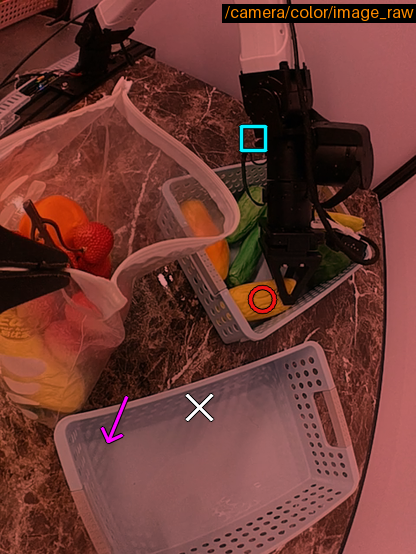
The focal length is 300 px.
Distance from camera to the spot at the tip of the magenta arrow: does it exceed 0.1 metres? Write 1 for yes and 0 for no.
1
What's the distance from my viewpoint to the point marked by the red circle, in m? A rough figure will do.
It's roughly 0.36 metres from the lens.
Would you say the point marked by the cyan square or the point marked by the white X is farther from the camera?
The point marked by the cyan square is farther.
